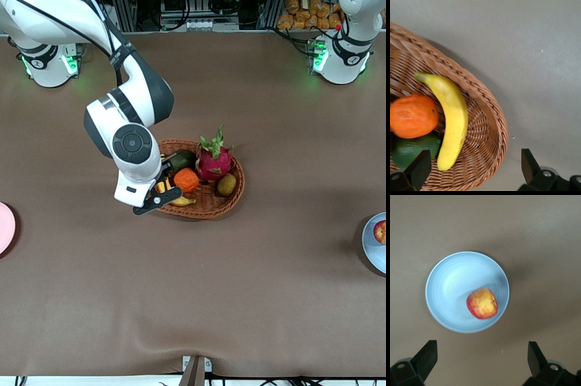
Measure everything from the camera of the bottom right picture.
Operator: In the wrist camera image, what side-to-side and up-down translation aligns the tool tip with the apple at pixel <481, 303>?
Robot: 1.4 cm to the left, then 2.1 cm up
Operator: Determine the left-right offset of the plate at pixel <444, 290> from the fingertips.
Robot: 11.0 cm to the left
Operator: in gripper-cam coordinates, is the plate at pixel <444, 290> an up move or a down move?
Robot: Up
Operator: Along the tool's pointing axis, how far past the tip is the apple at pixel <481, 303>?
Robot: Roughly 17.7 cm
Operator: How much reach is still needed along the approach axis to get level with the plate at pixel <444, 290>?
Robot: Roughly 22.3 cm
